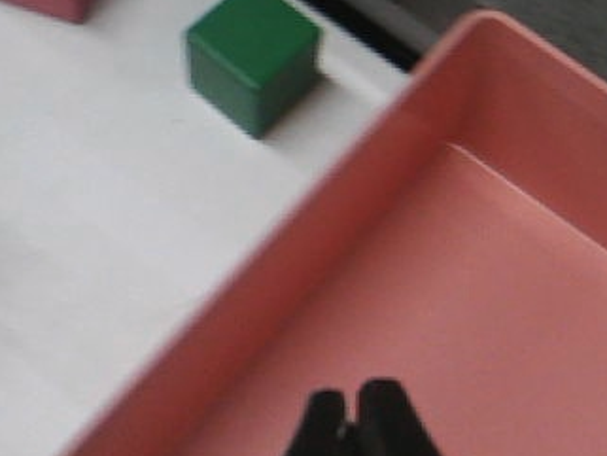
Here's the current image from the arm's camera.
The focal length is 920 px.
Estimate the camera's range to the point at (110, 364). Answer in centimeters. approx. 41.7 centimeters
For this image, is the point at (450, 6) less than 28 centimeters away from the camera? no
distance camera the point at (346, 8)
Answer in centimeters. approx. 46.5 centimeters
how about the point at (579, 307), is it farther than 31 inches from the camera no
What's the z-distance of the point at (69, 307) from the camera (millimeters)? approx. 427 millimeters
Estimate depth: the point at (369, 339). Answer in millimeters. approx. 421 millimeters
